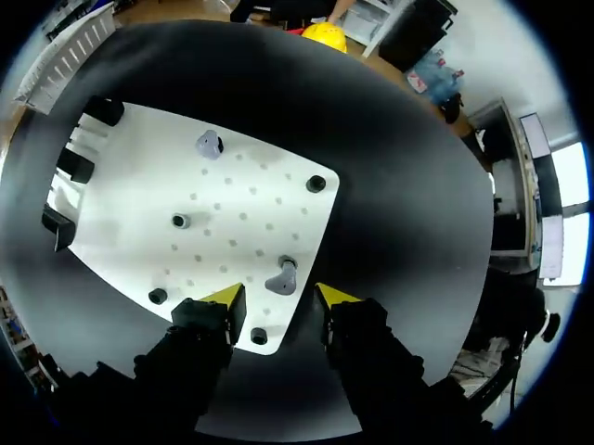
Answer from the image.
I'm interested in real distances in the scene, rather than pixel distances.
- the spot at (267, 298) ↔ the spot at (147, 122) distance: 180 mm
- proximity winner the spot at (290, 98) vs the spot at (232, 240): the spot at (232, 240)
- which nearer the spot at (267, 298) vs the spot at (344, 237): the spot at (267, 298)
